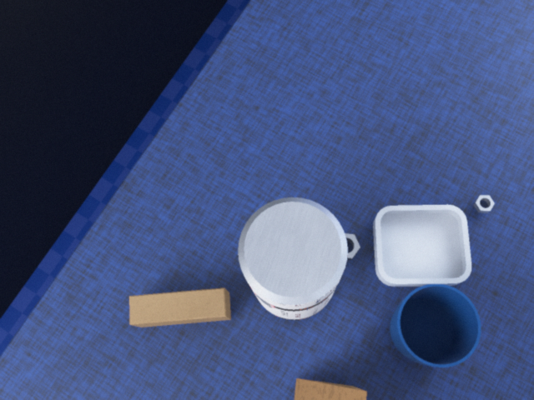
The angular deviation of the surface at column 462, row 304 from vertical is 2 deg.
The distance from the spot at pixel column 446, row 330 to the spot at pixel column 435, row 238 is 7.2 centimetres.
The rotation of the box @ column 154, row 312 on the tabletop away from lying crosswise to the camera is 5 deg.
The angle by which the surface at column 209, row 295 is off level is 0 deg.
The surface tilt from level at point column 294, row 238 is 0 deg.
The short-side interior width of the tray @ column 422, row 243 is 5.4 centimetres.
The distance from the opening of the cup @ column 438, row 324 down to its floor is 5.1 centimetres.
